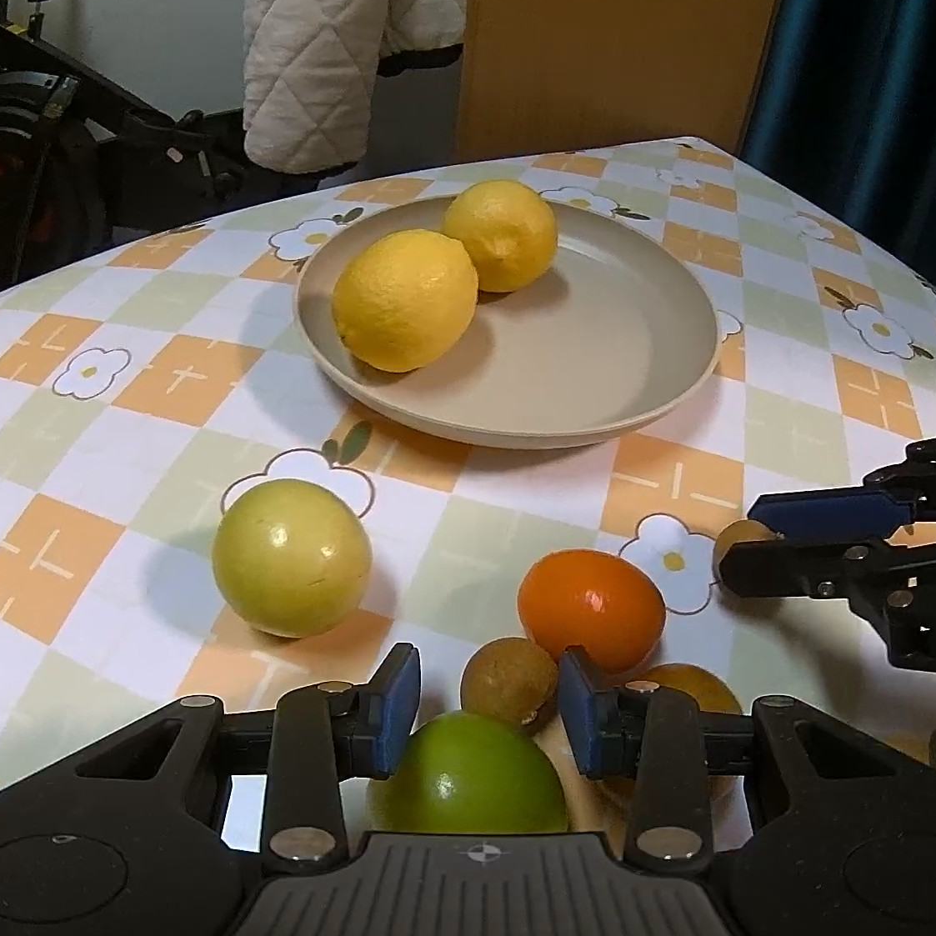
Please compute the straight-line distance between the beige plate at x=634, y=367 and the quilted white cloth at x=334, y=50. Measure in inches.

Around 24 inches.

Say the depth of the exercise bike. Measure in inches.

Around 30 inches.

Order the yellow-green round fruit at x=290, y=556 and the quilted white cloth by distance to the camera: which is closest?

The yellow-green round fruit.

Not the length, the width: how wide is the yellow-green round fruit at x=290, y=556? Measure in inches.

Around 2 inches.

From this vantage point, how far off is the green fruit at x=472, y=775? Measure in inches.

Around 5 inches.

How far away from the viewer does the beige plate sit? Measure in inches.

Around 11 inches.

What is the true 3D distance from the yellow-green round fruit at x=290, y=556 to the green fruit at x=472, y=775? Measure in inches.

Around 3 inches.

